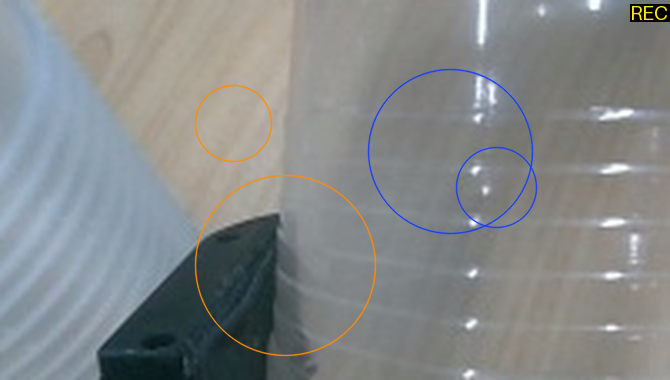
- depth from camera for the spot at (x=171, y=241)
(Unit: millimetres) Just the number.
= 146
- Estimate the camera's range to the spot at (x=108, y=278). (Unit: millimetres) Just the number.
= 122
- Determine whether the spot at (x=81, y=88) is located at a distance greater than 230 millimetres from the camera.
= no
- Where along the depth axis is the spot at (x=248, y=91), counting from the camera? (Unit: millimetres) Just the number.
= 228
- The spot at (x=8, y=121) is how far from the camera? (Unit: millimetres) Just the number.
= 104
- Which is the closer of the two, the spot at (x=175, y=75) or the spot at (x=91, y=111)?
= spot at (x=91, y=111)
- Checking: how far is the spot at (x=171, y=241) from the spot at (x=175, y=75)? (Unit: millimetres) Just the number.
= 105
